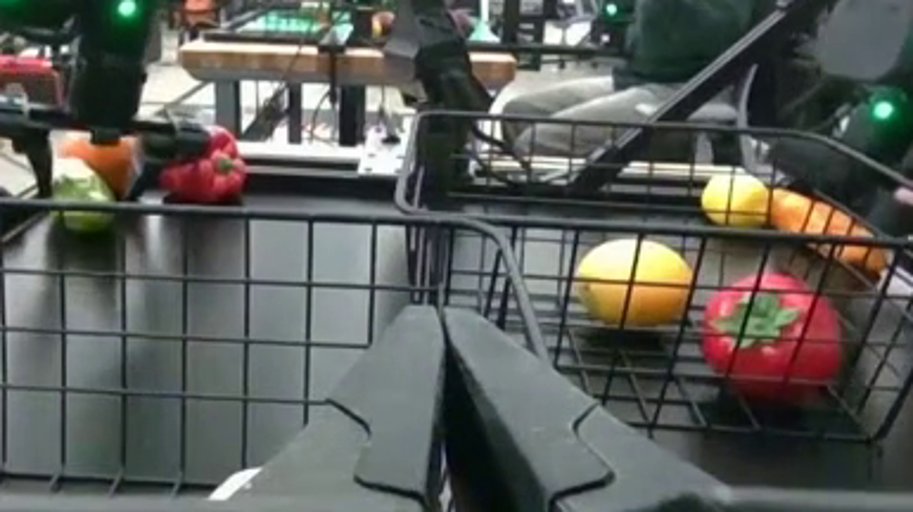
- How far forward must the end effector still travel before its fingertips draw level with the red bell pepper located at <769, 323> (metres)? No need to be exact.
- 0.28 m
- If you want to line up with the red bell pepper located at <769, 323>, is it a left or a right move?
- right
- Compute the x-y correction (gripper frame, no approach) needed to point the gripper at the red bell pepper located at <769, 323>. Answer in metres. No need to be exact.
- 0.21 m right, 0.15 m down
